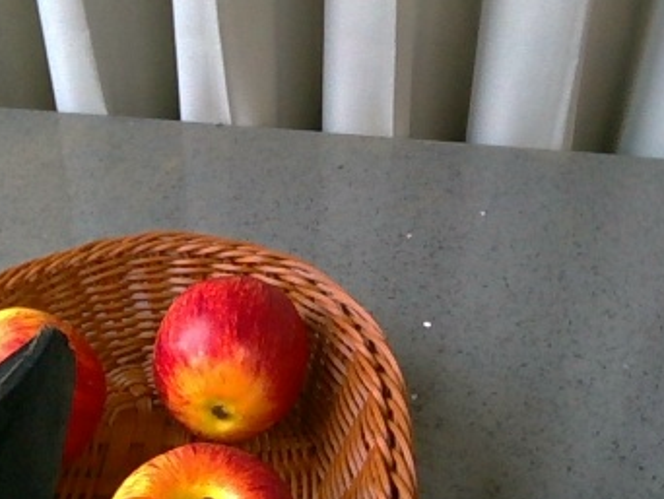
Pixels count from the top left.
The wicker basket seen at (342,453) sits 25.2 centimetres from the gripper's fingertips.
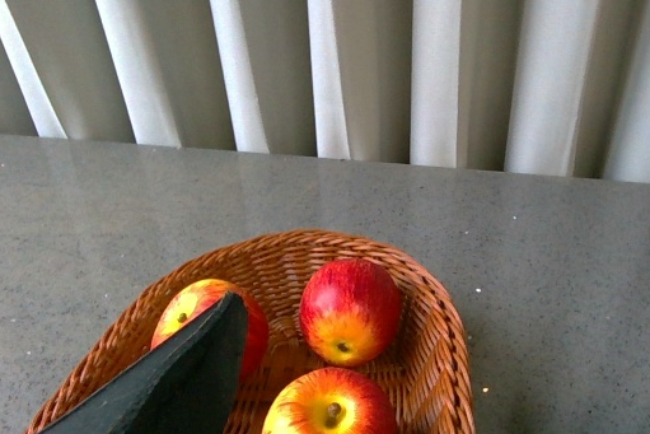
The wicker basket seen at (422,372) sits 25.4 centimetres from the gripper's fingertips.
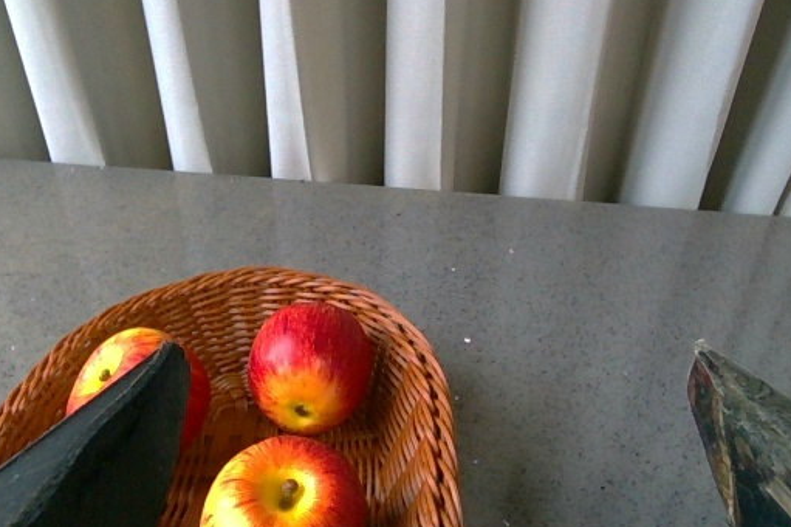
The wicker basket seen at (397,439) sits 25.6 centimetres from the gripper's fingertips.
